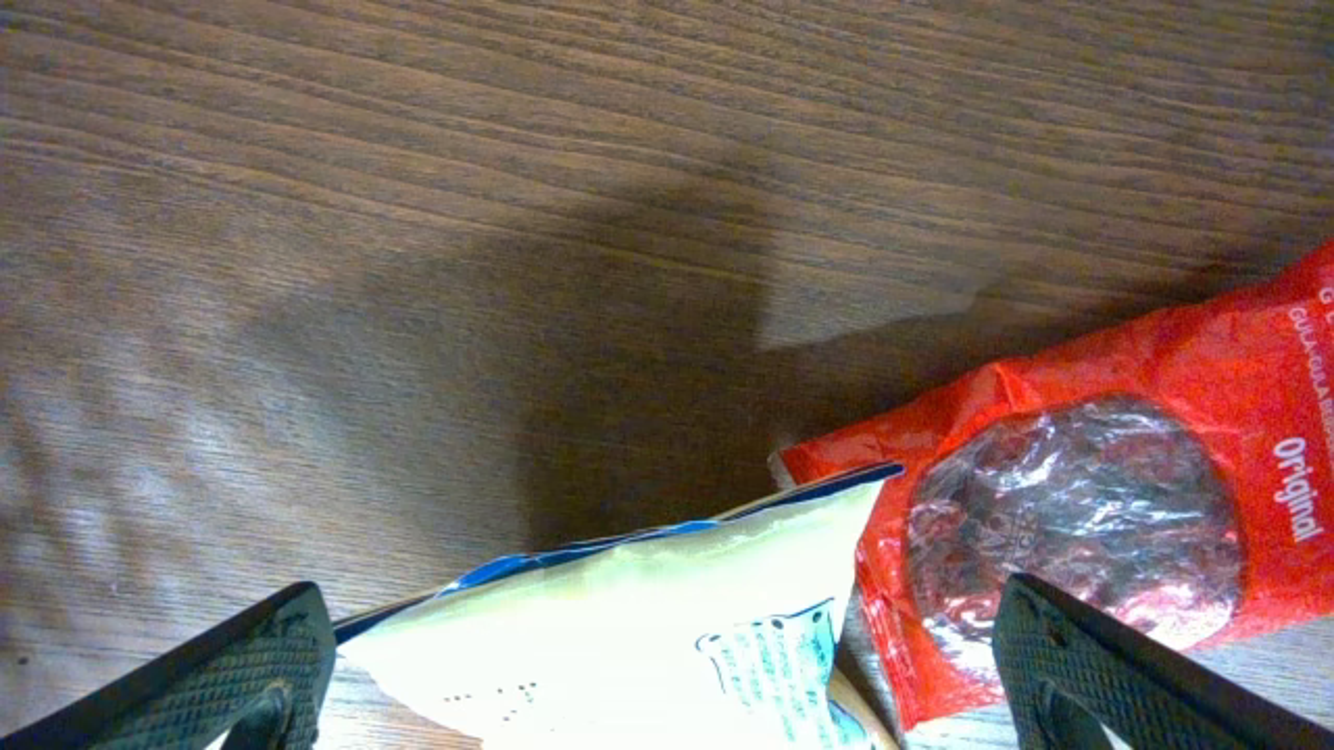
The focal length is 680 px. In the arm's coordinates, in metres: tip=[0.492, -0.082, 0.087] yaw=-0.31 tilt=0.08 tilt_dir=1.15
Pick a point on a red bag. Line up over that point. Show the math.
Red bag: pixel (1118, 459)
Going straight down, the gripper lands at: (663, 371)
Gap right in the picture ≈ 0.108 m
Gap up in the picture ≈ -0.009 m
Picture right, in the arm's axes = (cos(yaw), sin(yaw)) = (cos(-0.31), sin(-0.31)) = (0.952, -0.305)
Picture up, in the arm's axes = (-sin(yaw), cos(yaw)) = (0.305, 0.952)
Move = gap right · picture right + gap up · picture up = 0.108 · (0.952, -0.305) + (-0.009) · (0.305, 0.952) = (0.100, -0.042) m
Target = tip + move = (0.492, -0.082) + (0.100, -0.042) = (0.592, -0.124) m
Length of the move = √(0.100² + (-0.042)²) = 0.108 m
Already lined up (within 0.02 m)? 0.108 ≥ 0.02, so no
